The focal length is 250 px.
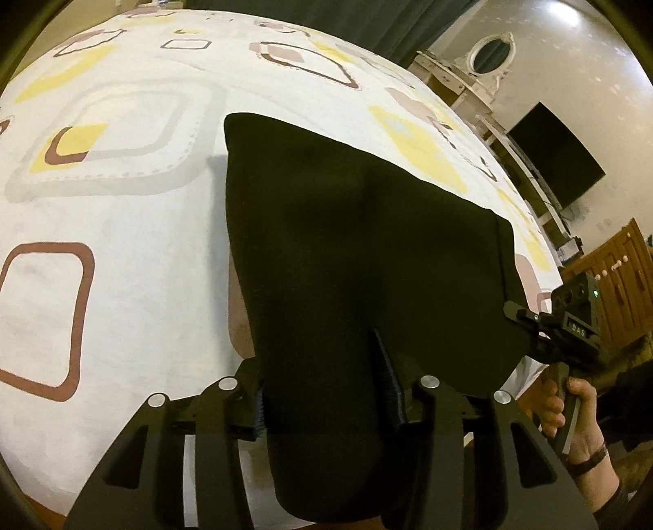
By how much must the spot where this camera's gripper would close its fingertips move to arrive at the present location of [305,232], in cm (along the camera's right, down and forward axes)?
(-1.2, -5.5, 0.3)

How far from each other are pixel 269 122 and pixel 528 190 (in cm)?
198.7

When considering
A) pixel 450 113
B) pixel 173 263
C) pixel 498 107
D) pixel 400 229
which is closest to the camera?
pixel 173 263

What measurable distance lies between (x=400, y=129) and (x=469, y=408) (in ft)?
1.53

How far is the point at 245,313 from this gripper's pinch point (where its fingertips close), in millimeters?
48

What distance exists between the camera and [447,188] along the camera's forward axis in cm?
35.1

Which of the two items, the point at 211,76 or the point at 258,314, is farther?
the point at 211,76

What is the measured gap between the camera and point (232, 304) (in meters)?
0.13

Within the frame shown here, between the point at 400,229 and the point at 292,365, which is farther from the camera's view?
the point at 400,229

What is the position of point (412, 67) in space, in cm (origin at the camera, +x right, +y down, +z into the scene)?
(97.3, -235.8, 207.4)

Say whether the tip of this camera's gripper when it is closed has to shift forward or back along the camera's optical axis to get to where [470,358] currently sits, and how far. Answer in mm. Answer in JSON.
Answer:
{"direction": "forward", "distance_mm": 24}

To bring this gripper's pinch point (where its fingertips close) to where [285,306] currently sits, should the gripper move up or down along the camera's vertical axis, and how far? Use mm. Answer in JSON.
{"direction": "up", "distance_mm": 20}

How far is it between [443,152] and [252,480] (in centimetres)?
57.7

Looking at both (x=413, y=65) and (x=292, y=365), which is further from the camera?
(x=413, y=65)

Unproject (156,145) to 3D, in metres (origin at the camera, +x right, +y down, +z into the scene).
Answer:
(-0.148, -0.109, 0.159)

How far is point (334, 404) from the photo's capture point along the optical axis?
0.09 meters

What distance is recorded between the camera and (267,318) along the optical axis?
0.339 feet

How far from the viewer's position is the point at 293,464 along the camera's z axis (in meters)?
0.07

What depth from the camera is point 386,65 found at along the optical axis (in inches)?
36.37

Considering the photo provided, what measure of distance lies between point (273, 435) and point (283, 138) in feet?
0.58

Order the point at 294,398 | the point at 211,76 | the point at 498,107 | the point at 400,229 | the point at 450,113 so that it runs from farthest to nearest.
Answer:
1. the point at 498,107
2. the point at 450,113
3. the point at 211,76
4. the point at 400,229
5. the point at 294,398

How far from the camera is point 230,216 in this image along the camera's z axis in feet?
0.43

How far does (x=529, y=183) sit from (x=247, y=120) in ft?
6.62

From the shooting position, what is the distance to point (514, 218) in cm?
50.8

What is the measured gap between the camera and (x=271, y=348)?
96 mm

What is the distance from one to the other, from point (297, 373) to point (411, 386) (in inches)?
1.68

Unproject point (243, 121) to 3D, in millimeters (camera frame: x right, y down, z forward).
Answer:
(-63, -110, 155)
